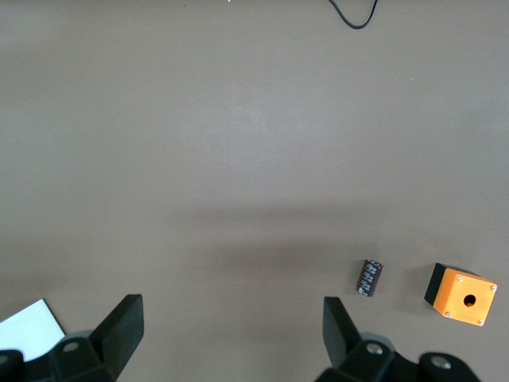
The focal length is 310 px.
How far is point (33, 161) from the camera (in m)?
0.579
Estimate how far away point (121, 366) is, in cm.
12.7
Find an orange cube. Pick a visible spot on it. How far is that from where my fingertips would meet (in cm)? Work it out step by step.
Where the fingertips would meet: at (236, 304), depth: about 16.4 cm
Orange cube: at (461, 295), depth: about 51.4 cm
Forward = object depth - fingertip depth = 51.4 - 16.4 = 35.0 cm
Right of the fingertips: about 35.7 cm
Down from the fingertips: about 11.5 cm
Straight-line distance = sqrt(forward^2 + right^2 + down^2) = sqrt(35.0^2 + 35.7^2 + 11.5^2) = 51.3 cm
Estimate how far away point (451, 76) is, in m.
0.539
